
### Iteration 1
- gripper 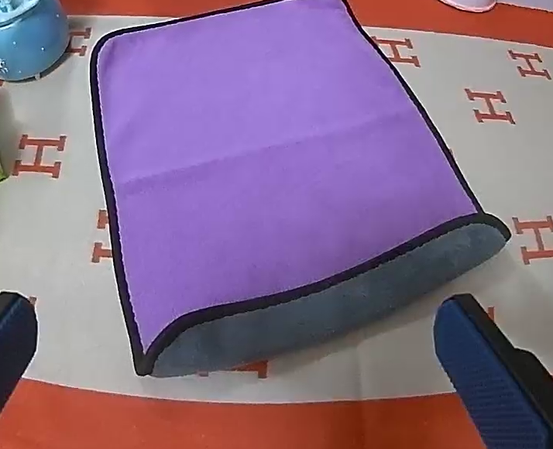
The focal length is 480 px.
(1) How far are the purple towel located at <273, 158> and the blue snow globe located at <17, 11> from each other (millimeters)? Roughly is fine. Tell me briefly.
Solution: Around 273 millimeters.
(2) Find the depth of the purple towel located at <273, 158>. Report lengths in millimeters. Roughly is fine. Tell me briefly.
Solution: 390 millimeters.
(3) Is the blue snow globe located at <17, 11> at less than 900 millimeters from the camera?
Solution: yes

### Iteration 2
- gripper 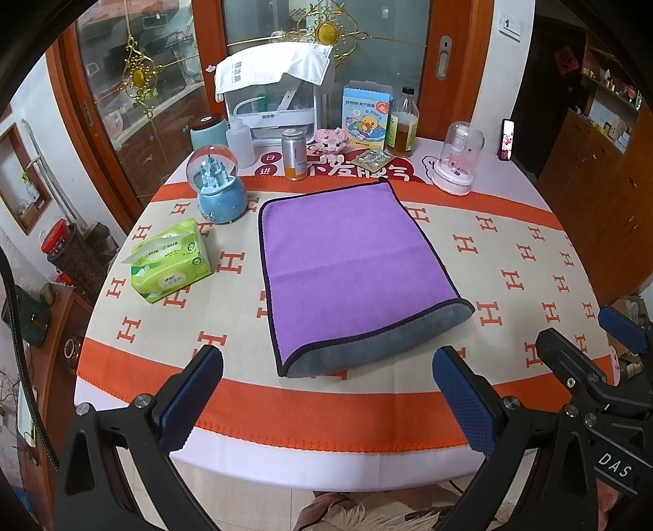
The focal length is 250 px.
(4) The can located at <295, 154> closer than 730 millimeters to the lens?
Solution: yes
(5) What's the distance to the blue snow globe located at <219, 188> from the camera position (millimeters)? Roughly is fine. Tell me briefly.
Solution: It's 406 millimeters away.
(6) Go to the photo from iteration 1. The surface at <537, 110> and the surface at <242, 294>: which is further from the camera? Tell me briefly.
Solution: The more distant is the surface at <537, 110>.
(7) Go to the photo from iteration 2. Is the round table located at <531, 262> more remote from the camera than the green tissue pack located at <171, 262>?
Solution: yes
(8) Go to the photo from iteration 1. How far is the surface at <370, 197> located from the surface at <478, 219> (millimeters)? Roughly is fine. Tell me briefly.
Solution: Around 91 millimeters, point to point.
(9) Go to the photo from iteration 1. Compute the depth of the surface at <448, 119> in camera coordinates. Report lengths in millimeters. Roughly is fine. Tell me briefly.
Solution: Close to 431 millimeters.
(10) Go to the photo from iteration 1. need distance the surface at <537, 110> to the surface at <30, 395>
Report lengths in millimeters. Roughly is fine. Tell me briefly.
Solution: They're about 535 millimeters apart.
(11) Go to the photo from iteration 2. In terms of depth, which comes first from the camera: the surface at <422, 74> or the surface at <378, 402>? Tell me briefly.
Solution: The surface at <378, 402> is nearer.
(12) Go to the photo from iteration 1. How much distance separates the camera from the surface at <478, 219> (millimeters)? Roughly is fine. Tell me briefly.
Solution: The camera is 360 millimeters from the surface at <478, 219>.
